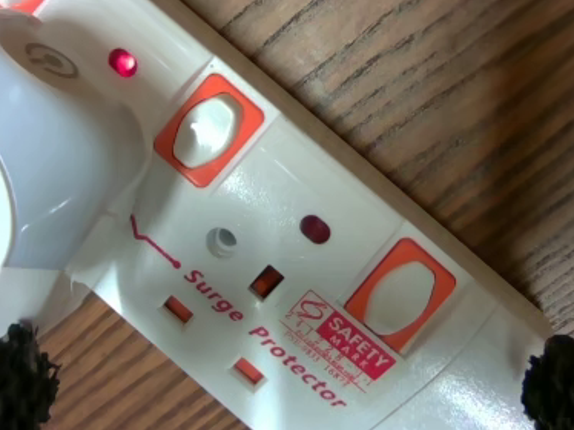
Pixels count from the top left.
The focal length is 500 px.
Operator: After a left-right flip of the image, is the small red label at pixel (343, 334) to the left or right of the small red light at pixel (125, 65)?
A) right
B) left
Robot: B
Operator: Would moving the small red label at pixel (343, 334) rightward in the camera view bring it horizontally closer to the small red light at pixel (125, 65)?
A) yes
B) no
Robot: B
Operator: If this image loads line by line from the bottom up, which of the orange-framed switch at pixel (393, 303) or the small red light at pixel (125, 65) appears on screen first?
A) the orange-framed switch
B) the small red light
Robot: A
